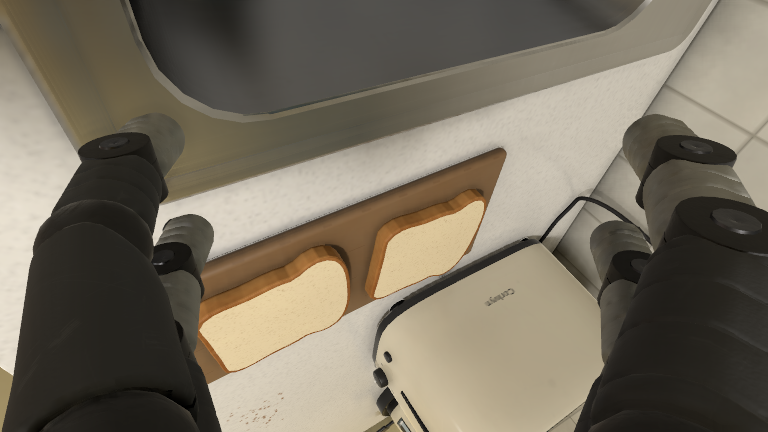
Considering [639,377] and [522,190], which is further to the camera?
[522,190]

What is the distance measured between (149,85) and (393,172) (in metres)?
0.173

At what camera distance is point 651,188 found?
9.4cm

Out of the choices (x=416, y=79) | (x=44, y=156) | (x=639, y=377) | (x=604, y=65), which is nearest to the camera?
(x=639, y=377)

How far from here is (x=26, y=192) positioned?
0.592ft

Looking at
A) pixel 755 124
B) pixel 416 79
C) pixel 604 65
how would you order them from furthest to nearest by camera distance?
1. pixel 755 124
2. pixel 604 65
3. pixel 416 79

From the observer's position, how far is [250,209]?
258 millimetres

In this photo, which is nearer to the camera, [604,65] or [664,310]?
[664,310]

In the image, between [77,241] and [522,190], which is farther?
[522,190]

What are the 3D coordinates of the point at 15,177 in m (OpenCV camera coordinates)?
(-0.155, -0.016, 0.174)

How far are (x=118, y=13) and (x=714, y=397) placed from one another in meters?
0.194

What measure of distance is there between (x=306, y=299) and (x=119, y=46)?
21.0 cm

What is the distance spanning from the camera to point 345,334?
1.541 feet

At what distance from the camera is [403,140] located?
0.290 metres

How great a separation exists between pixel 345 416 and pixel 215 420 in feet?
2.274

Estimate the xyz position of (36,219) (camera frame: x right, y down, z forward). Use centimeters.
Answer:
(-16.0, 0.2, 19.1)

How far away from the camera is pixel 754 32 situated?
0.379m

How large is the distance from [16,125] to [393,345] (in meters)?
0.388

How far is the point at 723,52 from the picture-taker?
0.403 m

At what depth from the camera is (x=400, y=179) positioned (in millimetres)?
320

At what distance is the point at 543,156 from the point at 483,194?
9.1 cm

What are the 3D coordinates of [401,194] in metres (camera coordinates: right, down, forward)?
(0.013, -0.016, 0.317)

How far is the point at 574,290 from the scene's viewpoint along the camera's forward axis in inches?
20.04
